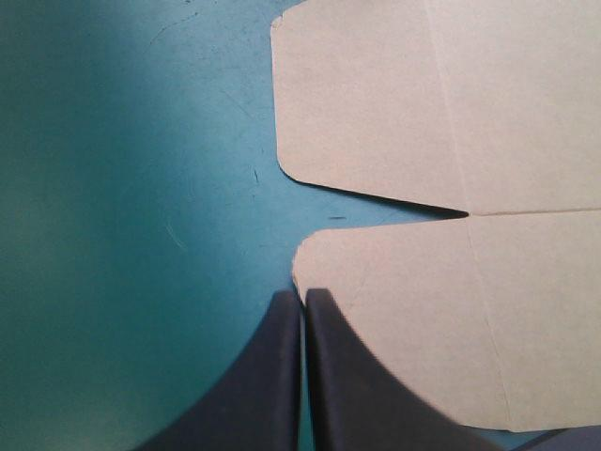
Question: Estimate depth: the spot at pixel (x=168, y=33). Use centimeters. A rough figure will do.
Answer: 30 centimeters

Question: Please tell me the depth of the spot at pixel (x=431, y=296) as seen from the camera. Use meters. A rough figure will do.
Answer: 0.23 meters

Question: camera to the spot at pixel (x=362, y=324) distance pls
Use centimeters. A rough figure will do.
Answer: 23 centimeters

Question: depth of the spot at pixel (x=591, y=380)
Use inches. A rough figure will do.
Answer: 8 inches

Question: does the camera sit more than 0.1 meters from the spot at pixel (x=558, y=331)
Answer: yes

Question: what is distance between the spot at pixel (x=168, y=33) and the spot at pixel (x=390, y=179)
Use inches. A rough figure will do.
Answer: 7 inches

